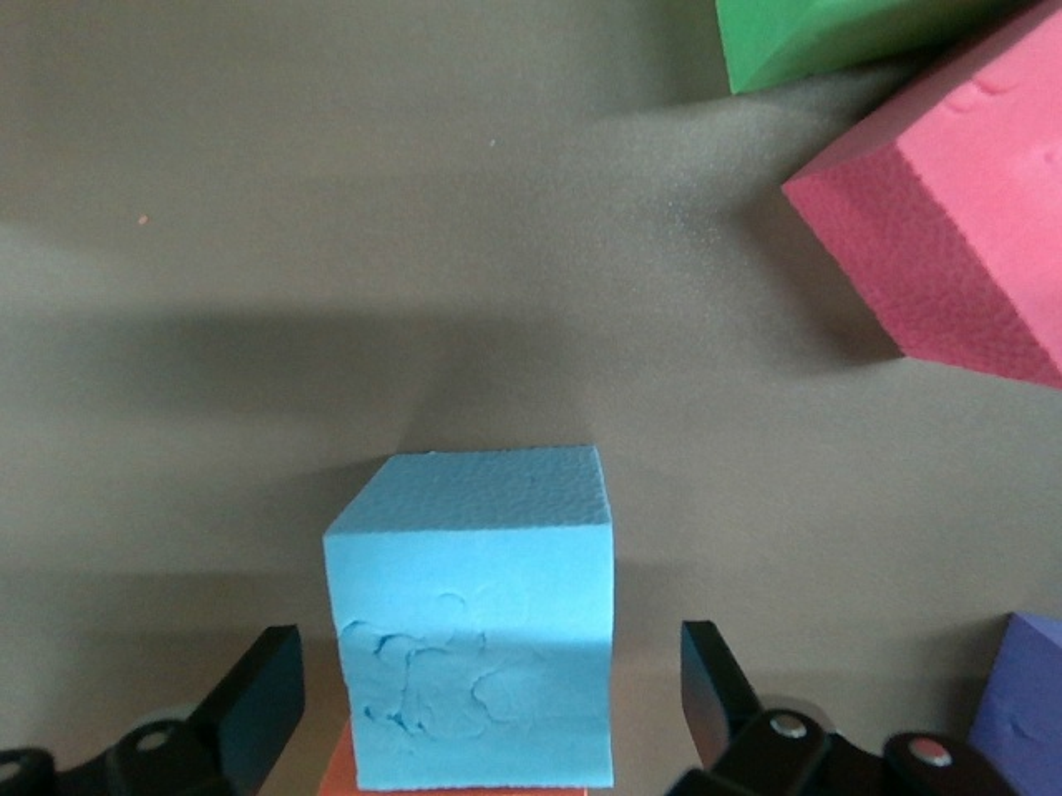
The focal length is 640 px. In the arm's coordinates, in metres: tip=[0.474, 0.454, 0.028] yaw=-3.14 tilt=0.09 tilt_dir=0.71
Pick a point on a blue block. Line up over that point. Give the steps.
Blue block: pixel (475, 614)
Going straight down, the gripper lands at: (492, 634)
Error right in the image ~ 0.001 m
Error up in the image ~ 0.022 m
Image right, in the arm's axes = (cos(yaw), sin(yaw)) = (cos(-3.14), sin(-3.14)) = (-1.000, -0.002)
Image up, in the arm's axes = (-sin(yaw), cos(yaw)) = (0.002, -1.000)
Move = error right * image right + error up * image up = 0.001 * (-1.000, -0.002) + 0.022 * (0.002, -1.000) = (-0.001, -0.022) m
Goal = tip + move = (0.474, 0.454) + (-0.001, -0.022) = (0.473, 0.432) m
Distance to move = sqrt((-0.001)**2 + (-0.022)**2) = 0.022 m
Lined up before the move (within 0.02 m)? 0.022 >= 0.02, so no
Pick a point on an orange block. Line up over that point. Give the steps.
Orange block: pixel (342, 766)
Going straight down, the gripper lands at: (492, 634)
Error right in the image ~ -0.042 m
Error up in the image ~ -0.041 m
Image right, in the arm's axes = (cos(yaw), sin(yaw)) = (cos(-3.14), sin(-3.14)) = (-1.000, -0.002)
Image up, in the arm's axes = (-sin(yaw), cos(yaw)) = (0.002, -1.000)
Move = error right * image right + error up * image up = -0.042 * (-1.000, -0.002) + (-0.041) * (0.002, -1.000) = (0.042, 0.041) m
Goal = tip + move = (0.474, 0.454) + (0.042, 0.041) = (0.516, 0.495) m
Distance to move = sqrt(0.042**2 + 0.041**2) = 0.059 m
Lined up before the move (within 0.02 m)? 0.059 >= 0.02, so no
